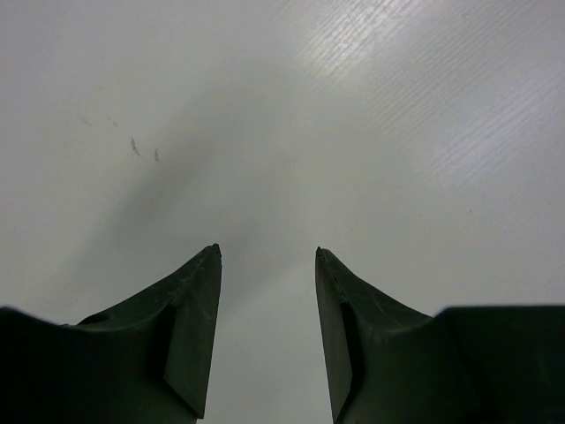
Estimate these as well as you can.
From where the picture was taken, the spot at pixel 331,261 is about 12 centimetres away.
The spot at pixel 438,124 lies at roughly 25 centimetres from the camera.
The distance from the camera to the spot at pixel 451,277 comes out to 29 centimetres.
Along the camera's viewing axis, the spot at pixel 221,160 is 26 centimetres out.
